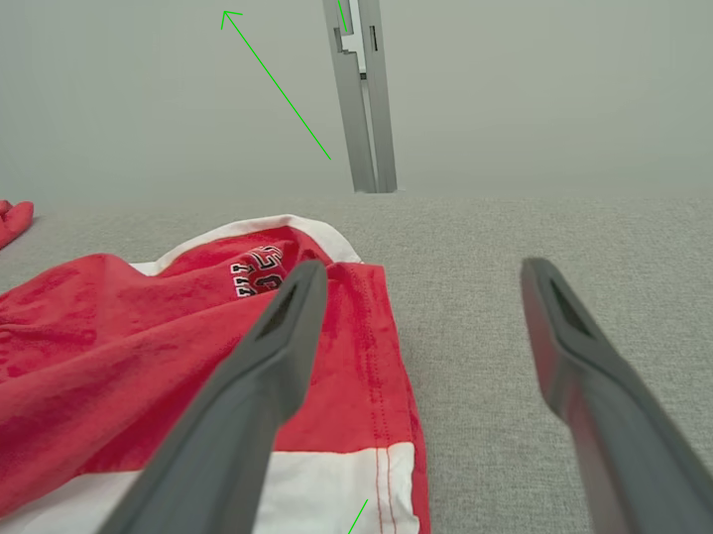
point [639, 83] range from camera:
64.0 centimetres.
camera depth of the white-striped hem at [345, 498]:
20.8 centimetres.
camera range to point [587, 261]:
33.8 centimetres.
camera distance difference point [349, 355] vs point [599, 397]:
17.8 centimetres.
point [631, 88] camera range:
64.7 centimetres.
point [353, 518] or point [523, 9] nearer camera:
Point [353, 518].
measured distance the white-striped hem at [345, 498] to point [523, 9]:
65.7 centimetres.
